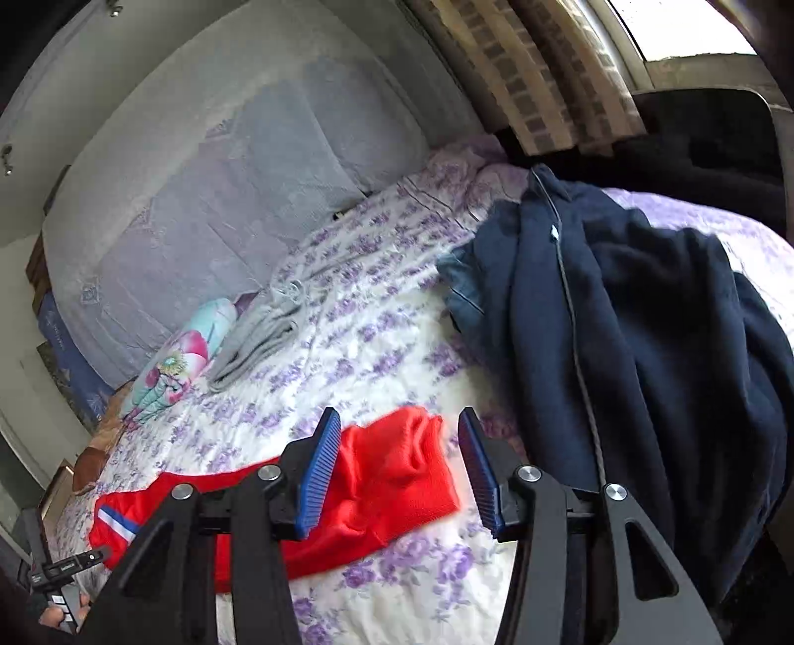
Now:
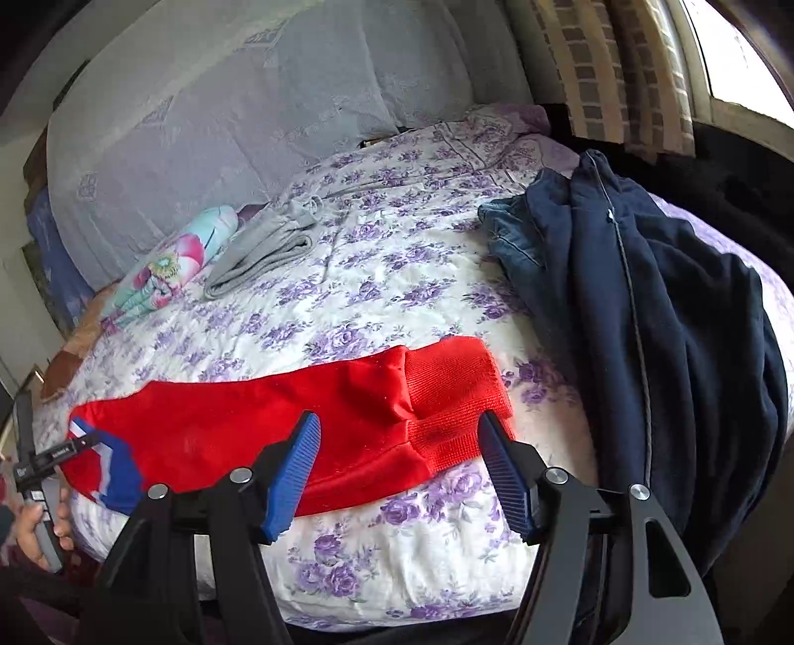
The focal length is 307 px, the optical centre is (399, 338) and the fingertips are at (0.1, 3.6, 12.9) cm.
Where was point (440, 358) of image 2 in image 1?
[393, 430]
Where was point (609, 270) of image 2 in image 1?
[547, 298]
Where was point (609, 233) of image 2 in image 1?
[550, 255]
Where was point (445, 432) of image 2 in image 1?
[397, 500]
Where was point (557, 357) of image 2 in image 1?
[506, 409]
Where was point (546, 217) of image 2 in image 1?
[488, 257]
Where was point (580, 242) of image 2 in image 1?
[518, 275]
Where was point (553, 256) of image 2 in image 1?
[491, 299]
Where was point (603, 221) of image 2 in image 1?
[546, 242]
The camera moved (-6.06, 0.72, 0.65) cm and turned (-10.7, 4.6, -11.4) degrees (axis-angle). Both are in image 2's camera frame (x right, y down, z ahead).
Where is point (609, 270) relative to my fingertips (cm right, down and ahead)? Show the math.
Same point in image 1: (547, 298)
Lens distortion: too large to triangulate
Depth by eye ≈ 17.3 cm
Right of the camera ≈ 14.6 cm
Down from the camera ≈ -4.7 cm
Offset = (right, down, depth) - fingertips = (14.6, -4.7, 17.3) - (0.1, 3.6, 12.9) = (14.5, -8.3, 4.4) cm
Between the fingers? no
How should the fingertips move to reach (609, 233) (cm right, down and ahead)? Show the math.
Same point in image 1: (550, 255)
Lens distortion: too large to triangulate
Depth by eye ≈ 19.7 cm
Right of the camera ≈ 17.2 cm
Down from the camera ≈ -8.6 cm
Offset = (right, down, depth) - fingertips = (17.2, -8.6, 19.7) - (0.1, 3.6, 12.9) = (17.1, -12.2, 6.8) cm
Between the fingers? no
